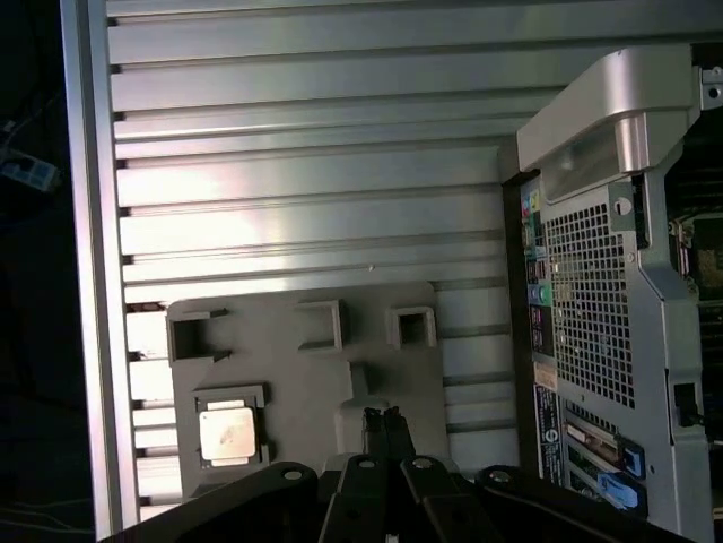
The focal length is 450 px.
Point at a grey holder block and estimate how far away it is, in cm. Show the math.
Location: (410, 325)
Edges: (388, 329), (435, 326)
Span in the image = √((435 − 388)² + (329 − 326)²) = 47 px
Real span ≈ 3.5 cm
Distance from the camera = focal length × real span ÷ span in the image = 450 × 3.5 ÷ 47 = 33.5 cm
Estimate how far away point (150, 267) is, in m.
0.369
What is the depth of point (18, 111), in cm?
118.5
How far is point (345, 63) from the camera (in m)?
0.372
